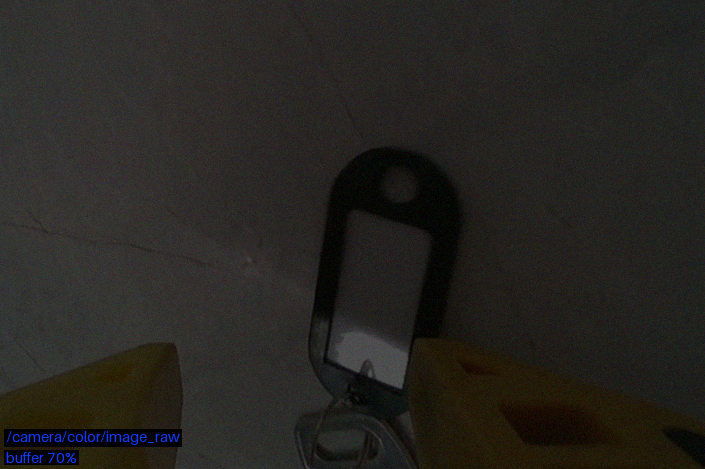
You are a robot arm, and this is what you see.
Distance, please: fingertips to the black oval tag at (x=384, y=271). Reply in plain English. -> Something like 2.3 cm.
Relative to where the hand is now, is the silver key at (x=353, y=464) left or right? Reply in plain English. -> Pretty sure it's right.
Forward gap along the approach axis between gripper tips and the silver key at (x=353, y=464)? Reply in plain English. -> Still 0.6 cm.
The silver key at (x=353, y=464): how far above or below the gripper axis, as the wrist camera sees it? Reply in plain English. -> Move 3.0 cm down.
